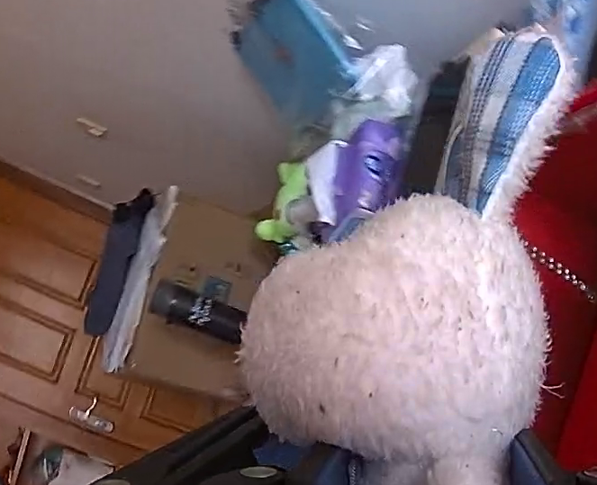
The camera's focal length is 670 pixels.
Estimate depth: the point at (12, 299). (in feet) Leave out the unit.
7.9
Estimate depth: the point at (497, 471). (in feet) Leave out the unit.
0.4
Estimate depth: the point at (226, 394). (in feet) Leave out the unit.
4.1
Estimate depth: the point at (103, 229). (in feet) Leave out the unit.
8.4
Estimate depth: the point at (182, 404). (in feet) Leave out the unit.
8.2
Estimate depth: the point at (208, 457). (in feet) Leave out the unit.
0.6
